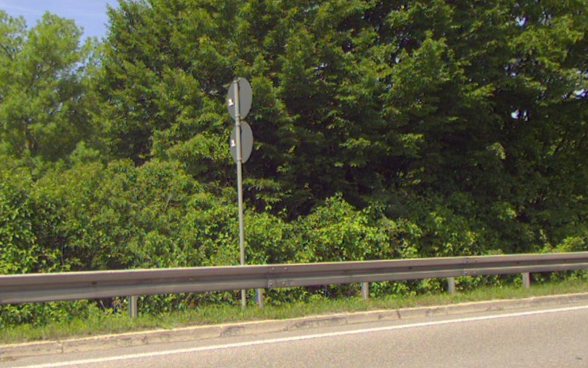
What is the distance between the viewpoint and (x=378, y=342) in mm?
8189

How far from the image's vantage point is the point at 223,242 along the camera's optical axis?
12727 mm

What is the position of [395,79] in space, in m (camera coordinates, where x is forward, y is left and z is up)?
(16.15, -2.09, 2.15)

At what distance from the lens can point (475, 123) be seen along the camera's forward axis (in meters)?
17.7

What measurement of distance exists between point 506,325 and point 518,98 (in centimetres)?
1033

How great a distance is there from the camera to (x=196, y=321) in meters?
8.25

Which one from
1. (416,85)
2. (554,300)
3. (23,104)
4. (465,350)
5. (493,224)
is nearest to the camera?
(465,350)

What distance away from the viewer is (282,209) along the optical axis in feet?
49.1

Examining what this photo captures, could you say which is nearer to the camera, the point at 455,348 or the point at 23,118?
the point at 455,348

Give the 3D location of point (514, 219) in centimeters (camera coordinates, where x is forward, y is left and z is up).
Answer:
(1734, -484, -79)

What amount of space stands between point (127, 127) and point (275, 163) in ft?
12.4

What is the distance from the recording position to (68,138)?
26341mm

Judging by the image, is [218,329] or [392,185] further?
[392,185]

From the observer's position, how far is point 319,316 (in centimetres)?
949

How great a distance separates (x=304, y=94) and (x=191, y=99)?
334 centimetres

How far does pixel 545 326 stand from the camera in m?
9.78

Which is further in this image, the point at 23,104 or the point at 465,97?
the point at 23,104

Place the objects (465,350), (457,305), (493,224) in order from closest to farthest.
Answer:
(465,350) < (457,305) < (493,224)

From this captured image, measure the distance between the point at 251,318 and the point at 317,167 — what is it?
660cm

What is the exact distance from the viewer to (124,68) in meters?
14.9

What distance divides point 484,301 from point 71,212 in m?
6.62

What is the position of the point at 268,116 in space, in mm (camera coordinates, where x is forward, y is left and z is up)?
(13511, 512, 1201)

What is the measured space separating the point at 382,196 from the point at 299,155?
7.58 ft
